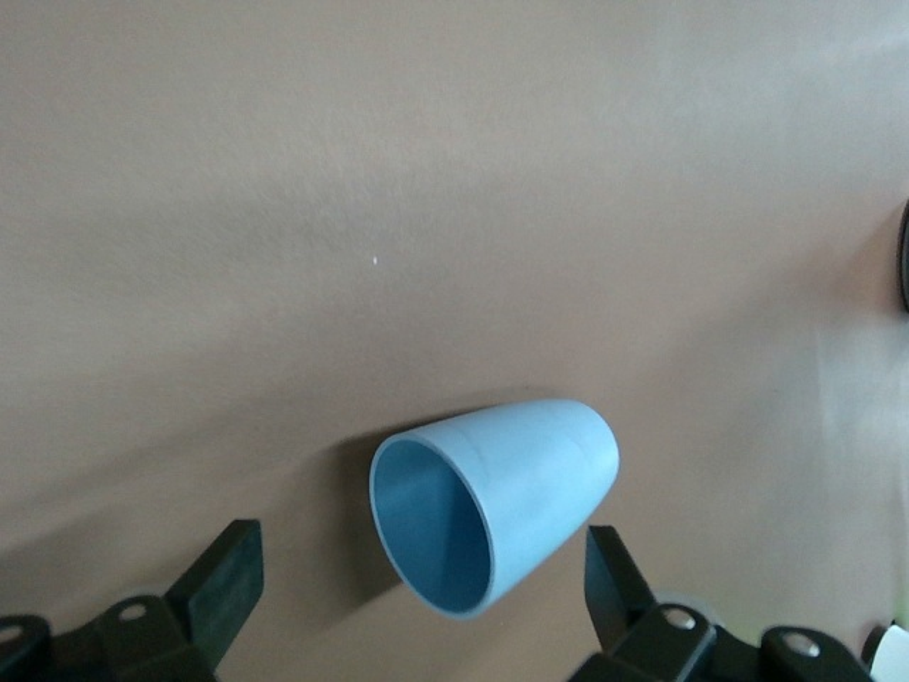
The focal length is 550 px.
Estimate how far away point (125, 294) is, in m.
0.183
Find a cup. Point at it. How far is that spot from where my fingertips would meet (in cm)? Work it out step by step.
Where the fingertips would meet: pixel (424, 555), depth ≈ 16.4 cm
Cup: pixel (497, 500), depth ≈ 19.6 cm
Forward = object depth - fingertip depth = 19.6 - 16.4 = 3.2 cm
Right of the fingertips ≈ 2.4 cm
Down from the fingertips ≈ -0.8 cm
Straight-line distance = √(forward² + right² + down²) = √(3.2² + 2.4² + (-0.8)²) = 4.1 cm
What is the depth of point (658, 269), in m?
0.358
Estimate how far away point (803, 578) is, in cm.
53.4
